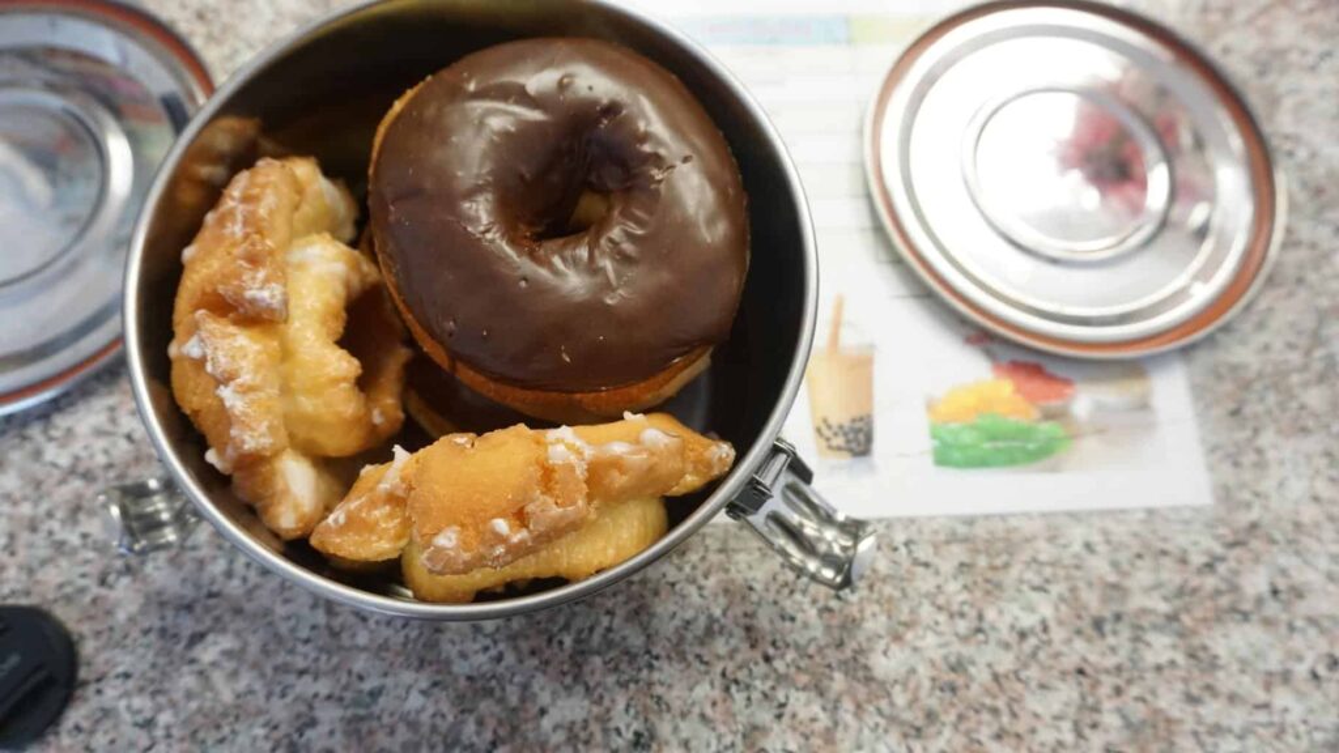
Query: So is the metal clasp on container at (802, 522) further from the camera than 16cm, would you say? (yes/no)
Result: Yes.
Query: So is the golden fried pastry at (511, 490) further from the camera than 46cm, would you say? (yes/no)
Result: No.
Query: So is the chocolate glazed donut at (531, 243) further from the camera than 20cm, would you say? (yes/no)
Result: Yes.
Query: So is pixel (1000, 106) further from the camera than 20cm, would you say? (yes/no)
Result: Yes.
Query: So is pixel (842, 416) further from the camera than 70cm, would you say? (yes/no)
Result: No.
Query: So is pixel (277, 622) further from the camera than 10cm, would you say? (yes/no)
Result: Yes.
